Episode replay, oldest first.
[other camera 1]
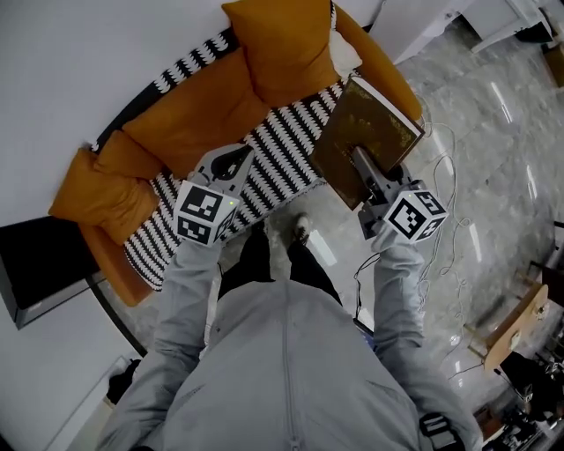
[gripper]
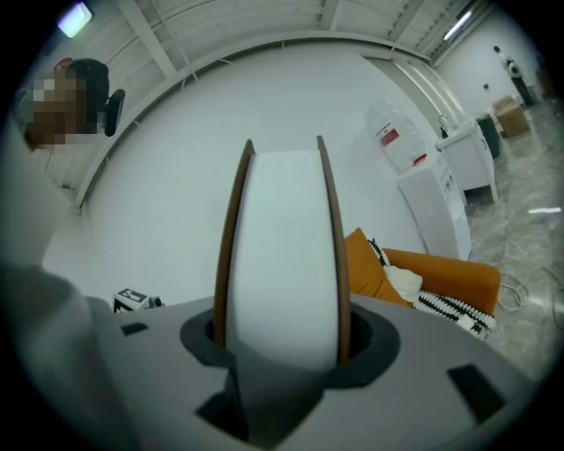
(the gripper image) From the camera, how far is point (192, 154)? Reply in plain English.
Point (192, 154) is at a depth of 71.0cm.
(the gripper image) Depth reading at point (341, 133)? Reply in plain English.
Looking through the camera, point (341, 133) is about 75.8cm away.
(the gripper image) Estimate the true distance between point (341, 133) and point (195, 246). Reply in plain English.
The direct distance between point (341, 133) and point (195, 246) works out to 118.5cm.
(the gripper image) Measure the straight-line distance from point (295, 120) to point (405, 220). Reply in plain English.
The distance of point (295, 120) from point (405, 220) is about 103.6cm.
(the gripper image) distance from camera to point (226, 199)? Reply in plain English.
Looking through the camera, point (226, 199) is about 70.8cm away.
